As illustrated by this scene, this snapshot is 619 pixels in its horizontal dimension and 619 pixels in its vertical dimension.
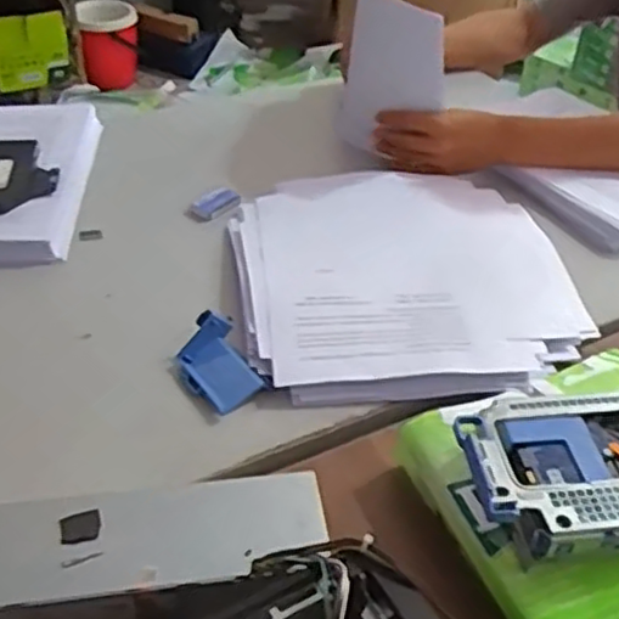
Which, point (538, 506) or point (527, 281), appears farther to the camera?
point (527, 281)

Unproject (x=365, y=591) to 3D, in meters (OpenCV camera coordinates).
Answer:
(0.033, 0.169, 0.477)

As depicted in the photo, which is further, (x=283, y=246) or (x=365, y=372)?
(x=283, y=246)

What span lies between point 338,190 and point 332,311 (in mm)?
198

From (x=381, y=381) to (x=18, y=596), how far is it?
0.334m

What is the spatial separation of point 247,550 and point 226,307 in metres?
0.309

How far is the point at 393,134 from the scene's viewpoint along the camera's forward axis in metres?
0.952

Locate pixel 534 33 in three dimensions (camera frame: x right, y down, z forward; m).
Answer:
(0.357, -0.438, 1.271)

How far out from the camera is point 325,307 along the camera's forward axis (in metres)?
0.743

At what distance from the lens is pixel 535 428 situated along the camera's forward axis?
55.2cm

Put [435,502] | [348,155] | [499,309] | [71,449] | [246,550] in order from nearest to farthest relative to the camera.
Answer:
[246,550] < [435,502] < [71,449] < [499,309] < [348,155]

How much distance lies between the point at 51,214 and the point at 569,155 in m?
0.607

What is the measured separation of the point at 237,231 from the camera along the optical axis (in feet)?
2.865

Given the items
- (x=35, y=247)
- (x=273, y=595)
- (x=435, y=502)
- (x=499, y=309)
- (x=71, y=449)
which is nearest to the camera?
(x=273, y=595)

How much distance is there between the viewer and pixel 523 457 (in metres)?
0.533

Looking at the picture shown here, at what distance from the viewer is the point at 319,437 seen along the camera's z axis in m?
0.677

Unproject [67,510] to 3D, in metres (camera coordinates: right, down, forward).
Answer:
(-0.160, 0.133, 0.530)

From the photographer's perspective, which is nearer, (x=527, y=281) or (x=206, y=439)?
(x=206, y=439)

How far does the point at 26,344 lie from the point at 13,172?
0.905 ft

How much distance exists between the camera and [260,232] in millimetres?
843

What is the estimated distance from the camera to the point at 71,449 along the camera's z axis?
24.92 inches

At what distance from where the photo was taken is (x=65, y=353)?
29.15 inches

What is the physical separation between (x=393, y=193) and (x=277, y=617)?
1.673ft
